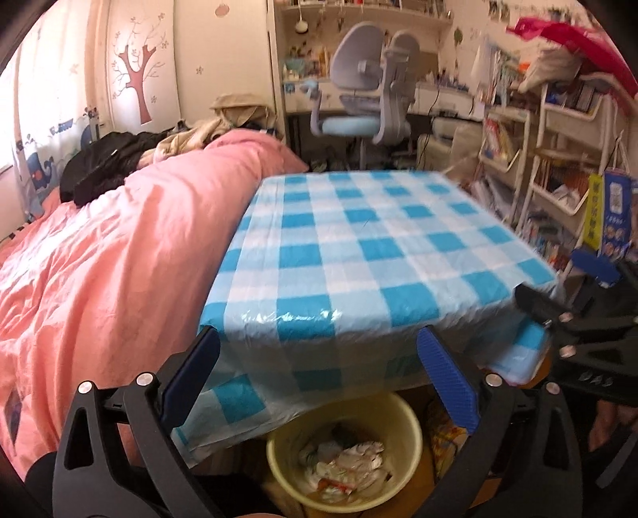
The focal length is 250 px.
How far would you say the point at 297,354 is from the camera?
0.817 feet

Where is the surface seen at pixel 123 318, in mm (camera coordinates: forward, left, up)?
(186, 197, -60)

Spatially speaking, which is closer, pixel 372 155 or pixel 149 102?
pixel 149 102

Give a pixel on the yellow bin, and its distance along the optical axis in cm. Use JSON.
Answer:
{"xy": [403, 430], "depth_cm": 30.2}

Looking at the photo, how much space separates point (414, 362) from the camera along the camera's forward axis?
0.885 feet

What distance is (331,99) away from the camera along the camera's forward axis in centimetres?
121.4

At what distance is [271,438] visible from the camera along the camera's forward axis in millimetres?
273

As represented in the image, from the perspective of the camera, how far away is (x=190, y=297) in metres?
0.274

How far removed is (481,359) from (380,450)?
293mm

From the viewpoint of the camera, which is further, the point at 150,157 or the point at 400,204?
the point at 150,157

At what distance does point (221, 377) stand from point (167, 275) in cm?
13.8

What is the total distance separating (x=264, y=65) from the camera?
1.038 m

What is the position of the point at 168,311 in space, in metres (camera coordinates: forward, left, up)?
(0.239, 0.169, -0.058)

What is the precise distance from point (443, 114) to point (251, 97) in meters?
1.153

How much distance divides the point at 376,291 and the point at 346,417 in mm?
356

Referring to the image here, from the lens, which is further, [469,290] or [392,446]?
[392,446]

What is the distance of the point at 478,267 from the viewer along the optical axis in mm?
284

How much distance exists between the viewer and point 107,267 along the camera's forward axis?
0.743 ft
